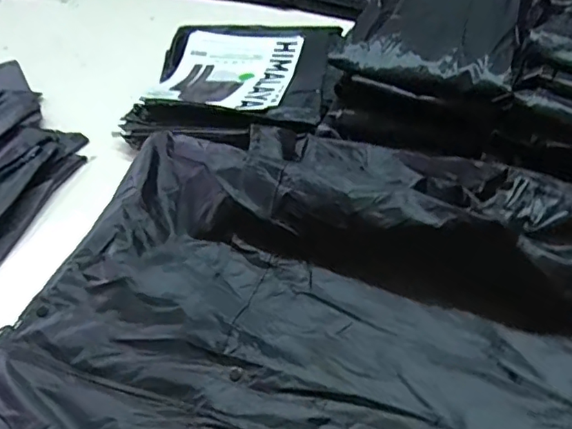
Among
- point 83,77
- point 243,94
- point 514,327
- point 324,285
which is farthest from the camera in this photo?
point 83,77

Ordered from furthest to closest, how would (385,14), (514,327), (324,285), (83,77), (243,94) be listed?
(83,77) > (243,94) > (385,14) > (324,285) > (514,327)

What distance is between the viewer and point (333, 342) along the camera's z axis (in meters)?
0.561

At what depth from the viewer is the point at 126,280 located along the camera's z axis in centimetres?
62.7

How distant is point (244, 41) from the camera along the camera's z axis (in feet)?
3.392

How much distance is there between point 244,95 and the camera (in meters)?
0.855

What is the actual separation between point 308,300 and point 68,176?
433mm

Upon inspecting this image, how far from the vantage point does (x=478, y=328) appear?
22.19 inches

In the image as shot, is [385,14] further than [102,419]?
Yes

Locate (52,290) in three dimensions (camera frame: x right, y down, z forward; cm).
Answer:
(-28.1, 9.1, 64.2)

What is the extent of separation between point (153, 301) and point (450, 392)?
32.8 cm

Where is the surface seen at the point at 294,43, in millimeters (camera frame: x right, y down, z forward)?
(17, -324, 1011)

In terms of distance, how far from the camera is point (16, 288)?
0.718m

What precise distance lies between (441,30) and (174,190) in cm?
41.1

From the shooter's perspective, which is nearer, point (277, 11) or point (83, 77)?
point (83, 77)

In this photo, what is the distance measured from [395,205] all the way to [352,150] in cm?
18.4

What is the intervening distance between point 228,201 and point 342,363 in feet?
0.815

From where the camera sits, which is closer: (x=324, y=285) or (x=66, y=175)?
(x=324, y=285)

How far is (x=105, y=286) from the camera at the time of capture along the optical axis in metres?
0.628

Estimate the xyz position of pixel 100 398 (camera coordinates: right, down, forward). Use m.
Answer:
(-0.187, 0.186, 0.540)

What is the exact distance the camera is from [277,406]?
508 millimetres

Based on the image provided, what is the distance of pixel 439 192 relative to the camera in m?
0.640

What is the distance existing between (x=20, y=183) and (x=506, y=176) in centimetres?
64.6
